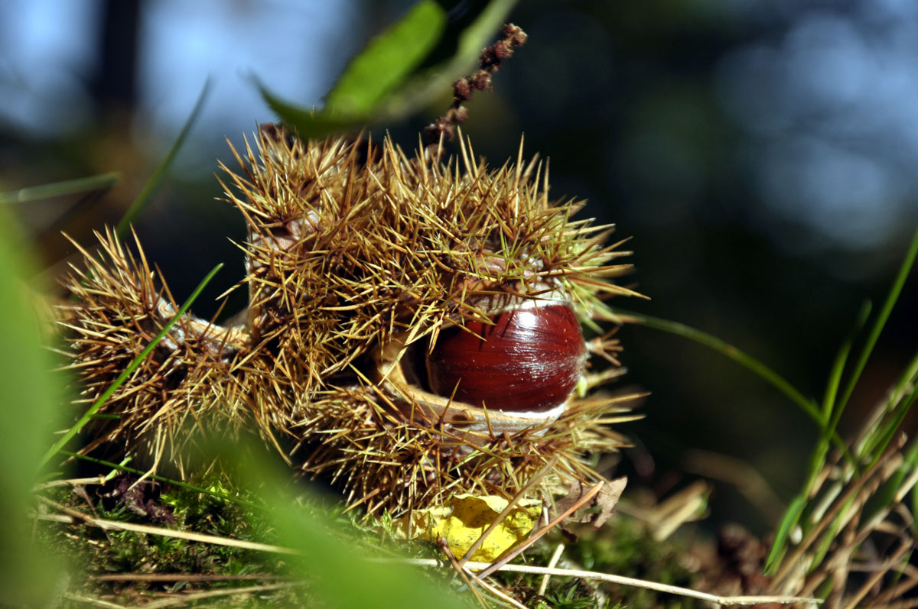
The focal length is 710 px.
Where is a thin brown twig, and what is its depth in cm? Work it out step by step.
Position in the image: (164, 532)
Opposite edges: (29, 514), (297, 553)
Span in pixels = √((297 - 29)² + (553 - 514)²) = 271 px
Physical span ≈ 3.9 cm
Distance from the camera = focal length · physical span / span in pixels = 710 · 3.9 / 271 = 10.2 cm
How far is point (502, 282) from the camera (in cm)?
11.7
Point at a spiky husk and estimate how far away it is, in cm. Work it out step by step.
Position in the image: (356, 306)
Opposite edges: (76, 342), (627, 292)
Span in pixels = √((627 - 76)² + (342 - 292)²) = 553 px
Physical span ≈ 9.2 cm
Distance from the camera = focal length · physical span / span in pixels = 710 · 9.2 / 553 = 11.8 cm
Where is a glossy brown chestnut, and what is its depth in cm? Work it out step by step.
Position in the image: (511, 361)
Opposite edges: (427, 374), (584, 348)
Span in pixels = √((584 - 427)² + (374 - 348)²) = 159 px
Physical span ≈ 2.7 cm
Distance from the camera = focal length · physical span / span in pixels = 710 · 2.7 / 159 = 12.1 cm
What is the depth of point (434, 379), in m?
0.120
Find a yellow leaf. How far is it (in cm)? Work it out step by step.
Position in the image: (474, 523)
Opposite edges: (399, 526), (535, 522)
Span in pixels = √((535 - 399)² + (526 - 522)²) = 136 px
Physical span ≈ 2.2 cm
Distance from the camera = focal length · physical span / span in pixels = 710 · 2.2 / 136 = 11.5 cm
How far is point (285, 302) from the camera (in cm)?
11.6
